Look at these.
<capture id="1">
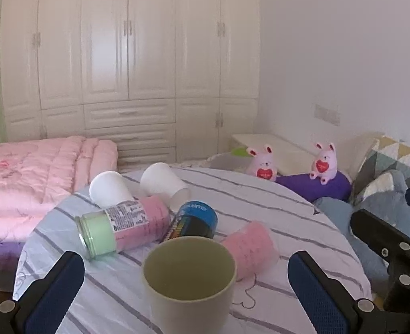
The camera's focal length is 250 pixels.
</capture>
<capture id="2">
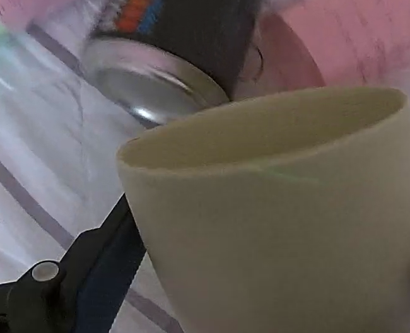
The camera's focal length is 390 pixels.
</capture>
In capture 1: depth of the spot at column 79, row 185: 0.970 meters
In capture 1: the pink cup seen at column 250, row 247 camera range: 0.286 meters
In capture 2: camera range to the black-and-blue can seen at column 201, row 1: 0.128 meters
